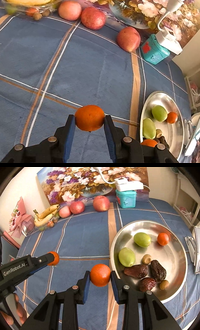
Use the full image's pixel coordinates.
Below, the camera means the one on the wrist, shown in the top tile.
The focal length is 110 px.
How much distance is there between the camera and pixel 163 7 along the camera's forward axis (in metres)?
0.296

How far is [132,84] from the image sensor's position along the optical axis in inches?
11.46

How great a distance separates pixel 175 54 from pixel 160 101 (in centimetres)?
27.1

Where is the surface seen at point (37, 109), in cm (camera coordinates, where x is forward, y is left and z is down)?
(17.1, 10.6, 4.8)

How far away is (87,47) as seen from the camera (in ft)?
0.928

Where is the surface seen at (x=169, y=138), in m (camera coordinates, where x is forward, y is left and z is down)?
(0.283, -0.231, 0.177)

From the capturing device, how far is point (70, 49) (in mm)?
258

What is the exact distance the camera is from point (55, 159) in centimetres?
5.7

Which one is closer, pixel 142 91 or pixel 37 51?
pixel 37 51

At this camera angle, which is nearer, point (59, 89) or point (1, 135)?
point (1, 135)

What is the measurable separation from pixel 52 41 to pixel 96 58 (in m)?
0.118

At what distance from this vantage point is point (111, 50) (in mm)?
318

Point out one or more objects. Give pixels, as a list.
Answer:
- clear glass tray (27,6)

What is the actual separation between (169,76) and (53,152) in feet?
1.675

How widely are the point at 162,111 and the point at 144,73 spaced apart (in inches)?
5.03

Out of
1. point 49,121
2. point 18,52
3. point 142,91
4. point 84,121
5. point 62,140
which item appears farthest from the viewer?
point 142,91

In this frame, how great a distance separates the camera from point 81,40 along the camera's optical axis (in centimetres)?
28.7

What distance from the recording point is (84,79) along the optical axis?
239mm
